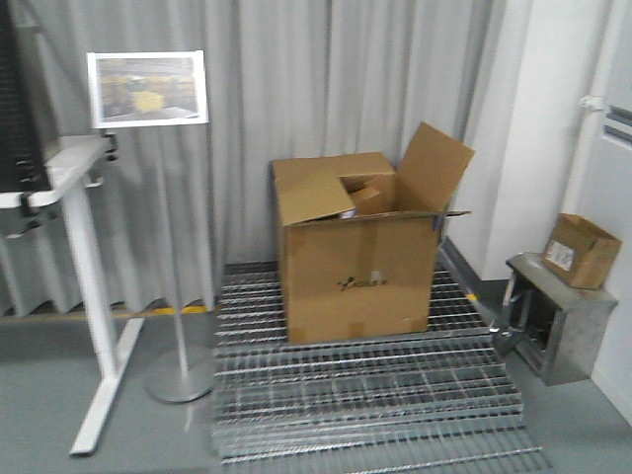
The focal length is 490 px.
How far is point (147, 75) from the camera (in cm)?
140.1
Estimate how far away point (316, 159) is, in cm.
208.3
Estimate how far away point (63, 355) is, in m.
1.98
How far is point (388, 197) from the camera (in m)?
1.96
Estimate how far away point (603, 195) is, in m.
1.72
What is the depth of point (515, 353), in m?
1.97
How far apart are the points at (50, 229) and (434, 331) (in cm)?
161.3
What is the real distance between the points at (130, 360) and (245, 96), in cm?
113.6
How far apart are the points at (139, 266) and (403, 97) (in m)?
1.34
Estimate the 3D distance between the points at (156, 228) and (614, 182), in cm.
179.1
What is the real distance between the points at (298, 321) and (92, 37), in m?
1.24
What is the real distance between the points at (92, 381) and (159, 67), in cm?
119.4
